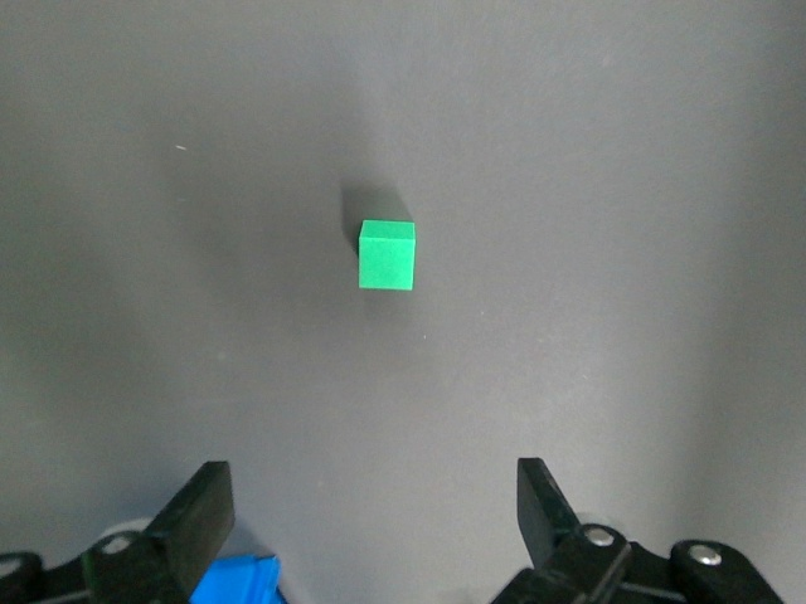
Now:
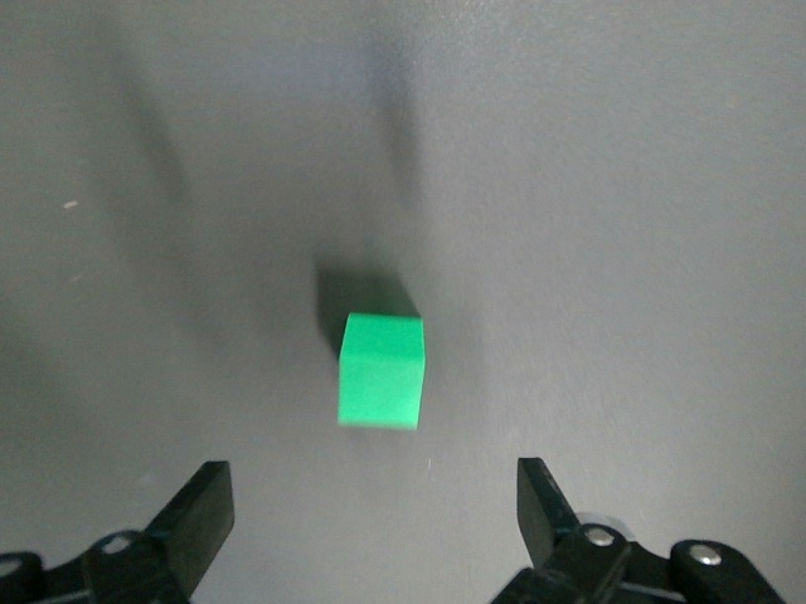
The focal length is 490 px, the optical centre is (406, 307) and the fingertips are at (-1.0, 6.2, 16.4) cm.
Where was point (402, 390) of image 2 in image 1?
[401, 263]
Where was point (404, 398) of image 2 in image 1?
[402, 269]
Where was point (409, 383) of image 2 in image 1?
[406, 258]
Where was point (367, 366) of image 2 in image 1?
[376, 245]
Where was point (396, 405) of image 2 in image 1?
[396, 273]
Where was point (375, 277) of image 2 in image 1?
[381, 192]
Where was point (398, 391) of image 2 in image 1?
[398, 265]
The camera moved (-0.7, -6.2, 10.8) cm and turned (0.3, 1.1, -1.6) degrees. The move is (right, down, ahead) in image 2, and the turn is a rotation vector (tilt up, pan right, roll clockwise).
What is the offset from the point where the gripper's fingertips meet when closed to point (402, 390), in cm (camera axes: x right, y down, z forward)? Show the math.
In image 1: (401, 263)
Lens distortion: small
Without the rotation = (401, 263) rotated by (-0.3, -1.1, 1.6) degrees = (393, 265)
Shift in y = 265 − 390 = -125 px
Pixels from centre = 265 − 307 = -42 px
Depth = (focal length × move down − pixels from centre × move ahead) / shift = (490 × (-6.2) − (-42) × 10.8) / (-125) = (-3038 − (-453.6)) / (-125) = -2584.4 / (-125) = 20.7 cm
Right of the camera = (x − centre x) × depth / focal length = (402 − 406) × 20.7 / 490 = -0.2 cm
Down from the camera = (y − centre y) × depth / focal length = (390 − 307) × 20.7 / 490 = 3.5 cm
From the fingertips = (right, down, depth) − fingertips = (-0.2, 3.5, 20.7) − (-1.0, 6.2, 16.4) = (0.8, -2.7, 4.3) cm
Between the fingers? no
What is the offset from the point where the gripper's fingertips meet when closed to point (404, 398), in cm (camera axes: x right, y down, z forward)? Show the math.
In image 1: (402, 269)
Lens distortion: small
Without the rotation = (402, 269) rotated by (-0.3, -1.1, 1.6) degrees = (394, 271)
Shift in y = 271 − 398 = -127 px
Pixels from centre = 271 − 307 = -36 px
Depth = (focal length × move down − pixels from centre × move ahead) / shift = (490 × (-6.2) − (-36) × 10.8) / (-127) = (-3038 − (-388.8)) / (-127) = -2649.2 / (-127) = 20.9 cm
Right of the camera = (x − centre x) × depth / focal length = (404 − 406) × 20.9 / 490 = -0.1 cm
Down from the camera = (y − centre y) × depth / focal length = (398 − 307) × 20.9 / 490 = 3.9 cm
From the fingertips = (right, down, depth) − fingertips = (-0.1, 3.9, 20.9) − (-1.0, 6.2, 16.4) = (0.9, -2.3, 4.5) cm
Between the fingers? no
